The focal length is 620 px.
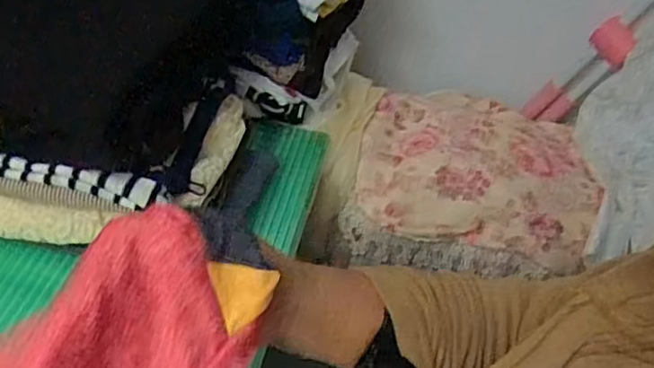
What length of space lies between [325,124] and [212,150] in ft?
0.62

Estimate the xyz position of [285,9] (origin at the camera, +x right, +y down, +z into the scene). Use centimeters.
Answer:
(-5.0, -21.1, 74.8)

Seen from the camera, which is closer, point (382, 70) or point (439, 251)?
point (439, 251)

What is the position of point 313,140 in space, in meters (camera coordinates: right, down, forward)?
(-0.018, -0.057, 0.818)

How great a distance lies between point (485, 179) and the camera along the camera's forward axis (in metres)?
0.79

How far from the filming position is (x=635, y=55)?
86.0 cm

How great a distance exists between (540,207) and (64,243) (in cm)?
55.7

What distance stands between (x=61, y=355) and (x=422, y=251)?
56.5 cm

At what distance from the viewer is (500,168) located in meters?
0.80

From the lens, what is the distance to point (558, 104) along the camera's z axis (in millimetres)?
1015

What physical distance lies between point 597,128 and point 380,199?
37.5cm

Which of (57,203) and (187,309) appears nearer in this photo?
(187,309)

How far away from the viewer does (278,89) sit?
0.79 meters

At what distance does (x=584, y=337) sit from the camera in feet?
0.89

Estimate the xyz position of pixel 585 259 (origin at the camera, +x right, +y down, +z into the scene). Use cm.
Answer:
(32.2, 9.4, 77.2)

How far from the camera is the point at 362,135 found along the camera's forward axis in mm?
840

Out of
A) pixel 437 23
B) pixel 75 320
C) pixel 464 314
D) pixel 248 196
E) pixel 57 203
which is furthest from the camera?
pixel 437 23

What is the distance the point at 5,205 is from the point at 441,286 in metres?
0.43

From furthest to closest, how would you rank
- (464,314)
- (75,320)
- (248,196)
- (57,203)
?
1. (248,196)
2. (57,203)
3. (464,314)
4. (75,320)

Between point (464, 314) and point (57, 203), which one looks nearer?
point (464, 314)

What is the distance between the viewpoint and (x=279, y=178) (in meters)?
0.77

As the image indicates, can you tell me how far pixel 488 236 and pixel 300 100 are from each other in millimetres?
299

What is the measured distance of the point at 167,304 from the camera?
327 mm
